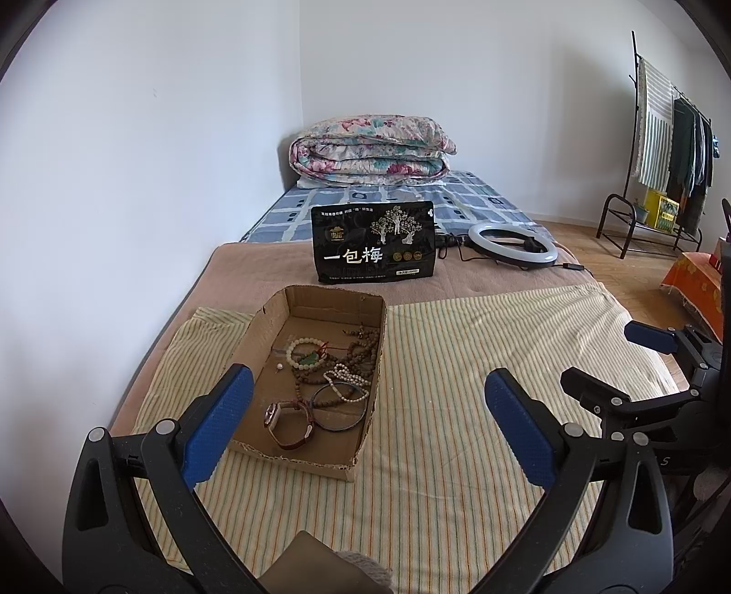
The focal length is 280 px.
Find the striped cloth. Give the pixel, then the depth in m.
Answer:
(480, 366), 0.376 m

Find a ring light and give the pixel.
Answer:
(512, 245)

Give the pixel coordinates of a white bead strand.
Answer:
(347, 382)

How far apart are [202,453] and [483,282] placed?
0.574 meters

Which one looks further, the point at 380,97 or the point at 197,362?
the point at 380,97

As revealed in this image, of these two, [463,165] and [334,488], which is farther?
[463,165]

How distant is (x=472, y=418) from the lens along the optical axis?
31.1 cm

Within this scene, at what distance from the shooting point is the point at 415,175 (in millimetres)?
1194

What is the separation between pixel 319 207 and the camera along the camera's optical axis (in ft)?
1.653

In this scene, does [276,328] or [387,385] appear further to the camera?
[276,328]

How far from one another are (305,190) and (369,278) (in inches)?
32.66

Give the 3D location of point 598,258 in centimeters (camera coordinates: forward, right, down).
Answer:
(131.5, 145.8, -22.6)

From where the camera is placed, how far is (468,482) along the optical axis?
0.244 m

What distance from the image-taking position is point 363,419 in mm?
314

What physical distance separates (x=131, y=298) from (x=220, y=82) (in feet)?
1.988

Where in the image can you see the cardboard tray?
[370, 361]

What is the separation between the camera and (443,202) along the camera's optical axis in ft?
3.375

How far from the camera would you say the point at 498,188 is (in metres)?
1.649

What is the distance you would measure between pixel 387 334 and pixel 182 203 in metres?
0.510

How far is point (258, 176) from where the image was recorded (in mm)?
903

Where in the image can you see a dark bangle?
(338, 407)

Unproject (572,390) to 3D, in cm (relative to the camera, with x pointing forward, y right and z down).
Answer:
(13.6, 13.1, 6.0)

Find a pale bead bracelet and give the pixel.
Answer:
[306,352]
